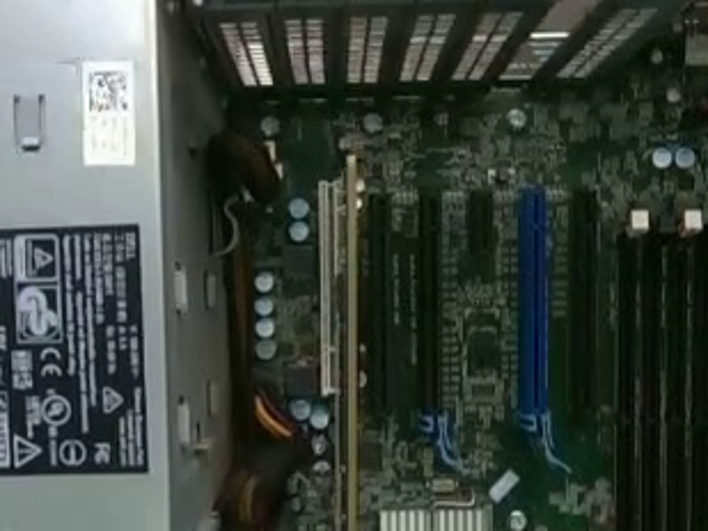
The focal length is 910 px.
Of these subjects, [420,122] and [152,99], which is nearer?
[152,99]

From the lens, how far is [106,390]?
0.23 metres

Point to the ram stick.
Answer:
(351,417)

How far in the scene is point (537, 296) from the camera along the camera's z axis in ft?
1.21

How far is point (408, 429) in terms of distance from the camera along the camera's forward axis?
1.227ft

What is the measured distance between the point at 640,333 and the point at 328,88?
0.527ft

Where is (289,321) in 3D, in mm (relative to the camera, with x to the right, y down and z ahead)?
(-27, 24, 374)

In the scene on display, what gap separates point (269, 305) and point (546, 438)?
0.405ft

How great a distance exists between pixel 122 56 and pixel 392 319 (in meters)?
0.18

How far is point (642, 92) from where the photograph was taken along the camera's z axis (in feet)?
1.25

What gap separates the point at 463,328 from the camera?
1.234 feet

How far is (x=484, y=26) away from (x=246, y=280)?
0.14 m

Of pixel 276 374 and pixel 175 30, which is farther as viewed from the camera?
pixel 276 374

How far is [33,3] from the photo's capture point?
231 mm

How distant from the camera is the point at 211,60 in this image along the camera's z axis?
12.68 inches

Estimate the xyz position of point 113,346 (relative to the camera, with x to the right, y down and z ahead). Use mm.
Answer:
(-62, 21, 228)

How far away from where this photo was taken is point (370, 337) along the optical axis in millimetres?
372

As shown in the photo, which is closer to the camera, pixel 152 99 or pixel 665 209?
pixel 152 99
